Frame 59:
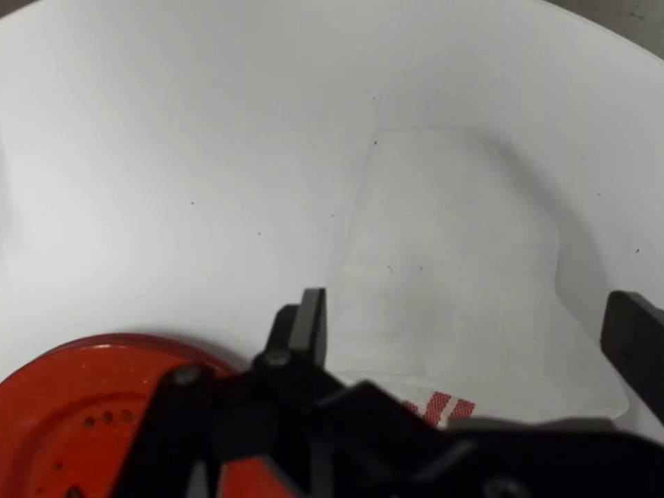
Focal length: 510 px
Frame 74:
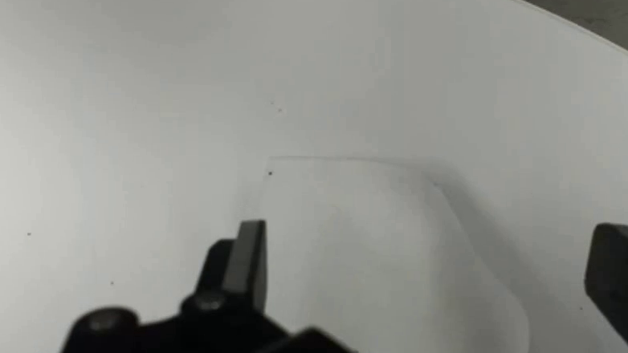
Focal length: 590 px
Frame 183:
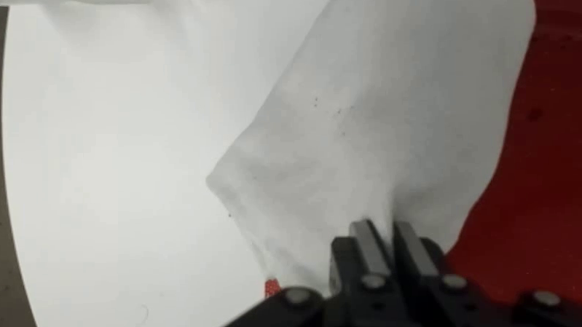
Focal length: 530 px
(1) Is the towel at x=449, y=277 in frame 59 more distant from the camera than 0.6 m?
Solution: no
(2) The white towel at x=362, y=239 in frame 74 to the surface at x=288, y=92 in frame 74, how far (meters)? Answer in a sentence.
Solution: Between the white towel at x=362, y=239 in frame 74 and the surface at x=288, y=92 in frame 74, the distance is 0.077 m.
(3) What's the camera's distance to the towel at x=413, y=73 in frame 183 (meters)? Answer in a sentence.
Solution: The towel at x=413, y=73 in frame 183 is at a depth of 0.168 m.
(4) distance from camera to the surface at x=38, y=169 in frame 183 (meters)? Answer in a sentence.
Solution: The range from the camera to the surface at x=38, y=169 in frame 183 is 0.404 m.
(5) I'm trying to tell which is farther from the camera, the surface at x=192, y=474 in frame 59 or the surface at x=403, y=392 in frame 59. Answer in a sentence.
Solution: Of the two, the surface at x=192, y=474 in frame 59 and the surface at x=403, y=392 in frame 59, the farther is the surface at x=403, y=392 in frame 59.
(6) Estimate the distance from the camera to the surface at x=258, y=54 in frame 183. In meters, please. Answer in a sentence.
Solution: The picture puts the surface at x=258, y=54 in frame 183 at a depth of 0.335 m.
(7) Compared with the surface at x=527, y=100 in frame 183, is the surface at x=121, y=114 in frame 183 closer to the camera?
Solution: no
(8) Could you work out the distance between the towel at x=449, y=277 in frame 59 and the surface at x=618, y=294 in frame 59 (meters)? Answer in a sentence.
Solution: In the real scene, the towel at x=449, y=277 in frame 59 and the surface at x=618, y=294 in frame 59 are separated by 0.148 m, point to point.
